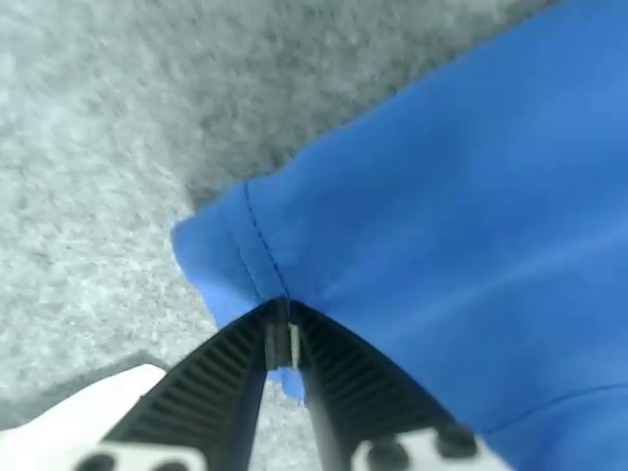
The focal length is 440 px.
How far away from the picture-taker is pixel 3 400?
0.537 ft

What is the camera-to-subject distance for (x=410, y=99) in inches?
4.71

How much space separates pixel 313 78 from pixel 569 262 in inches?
3.68

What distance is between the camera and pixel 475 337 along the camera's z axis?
14.3 centimetres

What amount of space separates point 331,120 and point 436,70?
0.103 feet

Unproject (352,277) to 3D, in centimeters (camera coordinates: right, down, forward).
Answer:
(1.2, 1.3, 13.5)

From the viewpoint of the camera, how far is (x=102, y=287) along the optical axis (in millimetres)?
146

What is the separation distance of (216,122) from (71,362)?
0.333 ft

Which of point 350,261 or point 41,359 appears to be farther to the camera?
point 41,359

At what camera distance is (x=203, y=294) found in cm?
13.6

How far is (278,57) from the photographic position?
0.394 feet

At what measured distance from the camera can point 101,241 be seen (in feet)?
0.459

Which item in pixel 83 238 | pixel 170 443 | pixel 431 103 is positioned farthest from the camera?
pixel 83 238

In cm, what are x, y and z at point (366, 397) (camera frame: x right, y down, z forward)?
(1.1, 3.3, 9.0)

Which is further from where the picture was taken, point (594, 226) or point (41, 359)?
point (41, 359)

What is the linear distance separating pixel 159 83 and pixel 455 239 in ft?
0.313

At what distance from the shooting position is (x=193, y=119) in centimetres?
12.6

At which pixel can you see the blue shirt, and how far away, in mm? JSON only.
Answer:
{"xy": [442, 226], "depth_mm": 130}
